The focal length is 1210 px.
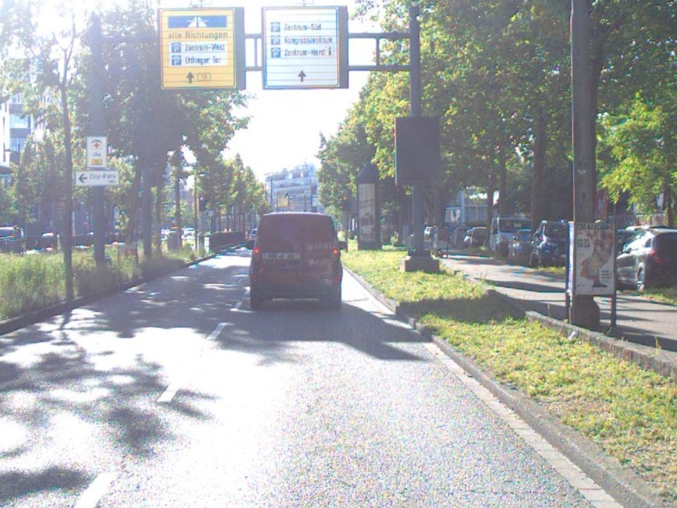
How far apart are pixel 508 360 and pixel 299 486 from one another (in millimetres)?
5961

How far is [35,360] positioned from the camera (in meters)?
14.2

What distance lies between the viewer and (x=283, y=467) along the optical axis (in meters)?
7.84

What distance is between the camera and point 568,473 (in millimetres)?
7781

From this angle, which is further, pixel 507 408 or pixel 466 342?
pixel 466 342

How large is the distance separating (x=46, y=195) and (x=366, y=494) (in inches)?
2943

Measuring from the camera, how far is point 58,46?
103 feet

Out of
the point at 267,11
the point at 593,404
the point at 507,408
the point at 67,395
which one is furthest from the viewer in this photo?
the point at 267,11

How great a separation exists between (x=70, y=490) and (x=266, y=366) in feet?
22.1

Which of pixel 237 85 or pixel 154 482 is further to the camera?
pixel 237 85

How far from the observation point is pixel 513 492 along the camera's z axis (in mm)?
7247

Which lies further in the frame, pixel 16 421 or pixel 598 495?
pixel 16 421

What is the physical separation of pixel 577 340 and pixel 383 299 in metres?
12.5

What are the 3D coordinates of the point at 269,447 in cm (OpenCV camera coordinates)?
(-48, 130, 857)

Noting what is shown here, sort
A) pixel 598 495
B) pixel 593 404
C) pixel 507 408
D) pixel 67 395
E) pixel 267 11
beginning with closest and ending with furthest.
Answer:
pixel 598 495, pixel 593 404, pixel 507 408, pixel 67 395, pixel 267 11

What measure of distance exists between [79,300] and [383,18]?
28640 mm

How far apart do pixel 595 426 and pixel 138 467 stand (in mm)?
3213

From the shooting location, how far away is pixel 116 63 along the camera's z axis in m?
37.9

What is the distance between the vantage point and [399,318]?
69.0 feet

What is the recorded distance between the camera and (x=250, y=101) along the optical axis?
40589 mm

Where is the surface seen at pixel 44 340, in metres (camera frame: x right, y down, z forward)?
(-4.13, 1.16, 17.01)

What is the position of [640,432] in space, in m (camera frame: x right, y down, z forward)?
(2.09, 1.18, 8.41)

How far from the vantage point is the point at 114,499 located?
6880mm
